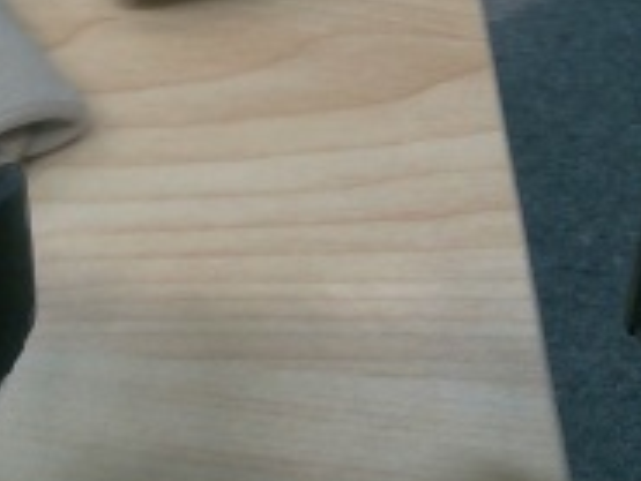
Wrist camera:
<question>I'm trying to figure out if the point at column 566, row 57 or the point at column 441, row 261 is closer to the camera. Which?</question>
<answer>the point at column 441, row 261</answer>
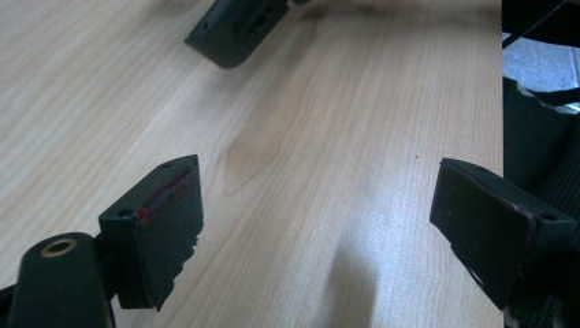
<question>I'm trying to figure out if the point at column 456, row 26 or the point at column 432, row 170 is closer to the camera. Which?</question>
<answer>the point at column 432, row 170</answer>
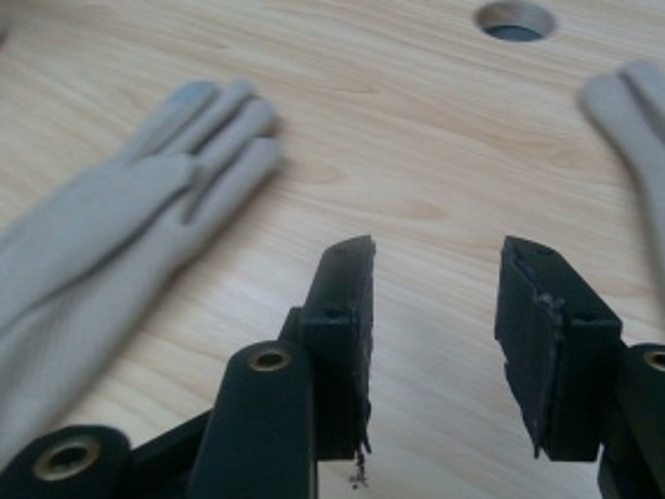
<question>I'm trying to figure out if the point at column 120, row 271 or the point at column 262, row 115 is closer to the camera. Which?</question>
<answer>the point at column 120, row 271</answer>
